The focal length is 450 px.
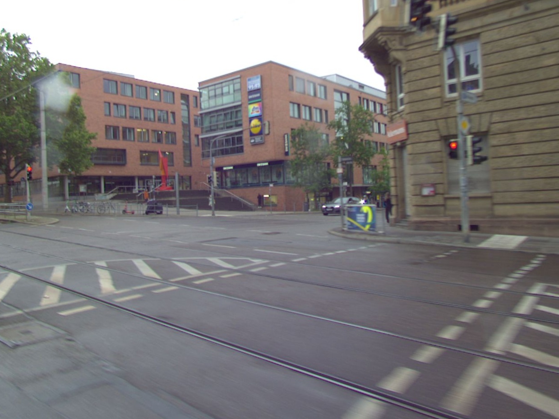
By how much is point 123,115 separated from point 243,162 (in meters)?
22.4

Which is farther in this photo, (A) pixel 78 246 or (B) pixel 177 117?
(B) pixel 177 117

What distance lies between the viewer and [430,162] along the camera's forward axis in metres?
17.2

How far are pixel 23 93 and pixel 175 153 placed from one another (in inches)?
1284

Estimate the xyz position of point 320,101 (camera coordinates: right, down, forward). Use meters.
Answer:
(5.32, -14.17, 61.23)

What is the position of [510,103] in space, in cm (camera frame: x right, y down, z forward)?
(747, -340, 1558)

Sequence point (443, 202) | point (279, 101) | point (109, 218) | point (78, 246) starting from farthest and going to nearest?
point (279, 101), point (109, 218), point (443, 202), point (78, 246)

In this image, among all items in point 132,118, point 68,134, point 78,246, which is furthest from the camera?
point 132,118

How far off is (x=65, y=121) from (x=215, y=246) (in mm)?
40502

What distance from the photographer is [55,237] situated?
1817cm

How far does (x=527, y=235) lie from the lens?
50.8 ft

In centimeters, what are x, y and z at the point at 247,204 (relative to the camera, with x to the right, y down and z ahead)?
(-412, -64, 5609)

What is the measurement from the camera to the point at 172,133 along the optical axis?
71.2 m

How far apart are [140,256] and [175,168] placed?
6140cm

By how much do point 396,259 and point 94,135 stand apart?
57.1 meters

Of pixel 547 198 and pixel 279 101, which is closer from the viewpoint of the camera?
pixel 547 198

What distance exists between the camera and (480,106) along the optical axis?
1611cm

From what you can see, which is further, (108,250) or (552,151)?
(552,151)

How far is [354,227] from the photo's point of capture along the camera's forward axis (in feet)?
57.2

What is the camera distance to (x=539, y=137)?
15218mm

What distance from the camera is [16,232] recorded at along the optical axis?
21665 millimetres

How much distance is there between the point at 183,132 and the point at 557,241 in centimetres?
6562

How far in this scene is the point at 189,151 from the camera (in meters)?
74.5
